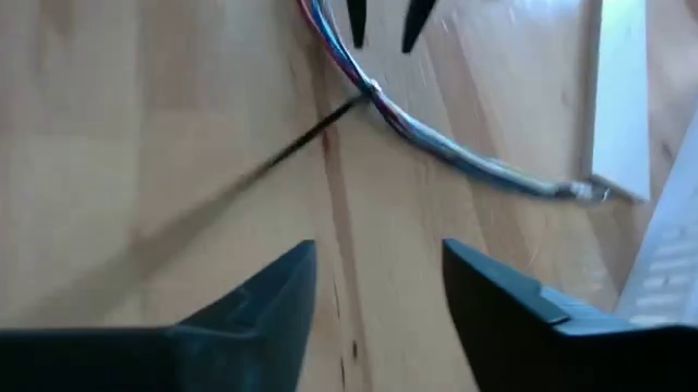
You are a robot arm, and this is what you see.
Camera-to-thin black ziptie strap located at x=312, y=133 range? 19.7 centimetres.
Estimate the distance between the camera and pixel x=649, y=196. 24.9 centimetres.
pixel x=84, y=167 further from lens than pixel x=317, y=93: No.
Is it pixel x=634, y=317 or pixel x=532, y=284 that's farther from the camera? Pixel x=634, y=317.
